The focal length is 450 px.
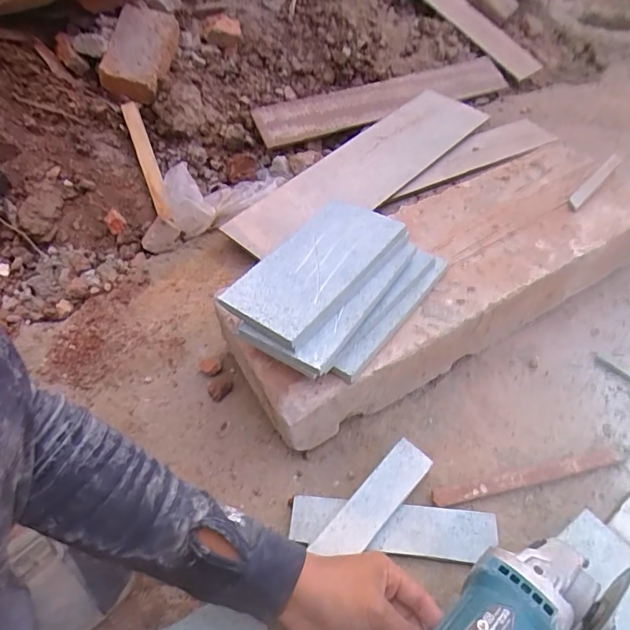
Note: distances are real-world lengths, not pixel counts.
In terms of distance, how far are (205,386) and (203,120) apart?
1.883ft

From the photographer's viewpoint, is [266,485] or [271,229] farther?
[271,229]

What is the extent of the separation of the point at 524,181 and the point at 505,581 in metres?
0.546

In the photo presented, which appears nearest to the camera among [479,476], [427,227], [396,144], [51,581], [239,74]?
[51,581]

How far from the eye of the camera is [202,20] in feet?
3.178

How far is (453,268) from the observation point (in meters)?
0.546

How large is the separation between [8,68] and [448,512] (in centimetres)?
95.0

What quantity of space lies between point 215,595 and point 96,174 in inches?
28.11

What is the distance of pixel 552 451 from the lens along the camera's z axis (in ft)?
1.641

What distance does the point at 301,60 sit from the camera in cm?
101.6

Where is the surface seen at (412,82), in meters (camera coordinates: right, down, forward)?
(0.212, -0.505, 0.986)

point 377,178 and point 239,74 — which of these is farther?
point 239,74

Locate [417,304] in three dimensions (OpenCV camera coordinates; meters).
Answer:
(0.114, -0.012, 0.509)

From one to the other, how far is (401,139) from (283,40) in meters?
0.412

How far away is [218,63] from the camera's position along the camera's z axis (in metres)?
0.935

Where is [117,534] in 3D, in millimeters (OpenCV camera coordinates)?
(-146, 162, 336)

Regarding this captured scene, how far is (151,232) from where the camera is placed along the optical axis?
30.57 inches

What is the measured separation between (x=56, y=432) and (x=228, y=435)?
23.2 centimetres

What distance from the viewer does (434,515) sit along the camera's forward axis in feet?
1.479

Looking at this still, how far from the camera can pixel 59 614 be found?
37.9 cm

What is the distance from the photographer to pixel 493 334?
0.568 metres

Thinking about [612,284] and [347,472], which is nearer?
[347,472]

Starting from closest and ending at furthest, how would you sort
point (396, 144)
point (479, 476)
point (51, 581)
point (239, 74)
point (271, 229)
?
point (51, 581) < point (479, 476) < point (271, 229) < point (396, 144) < point (239, 74)
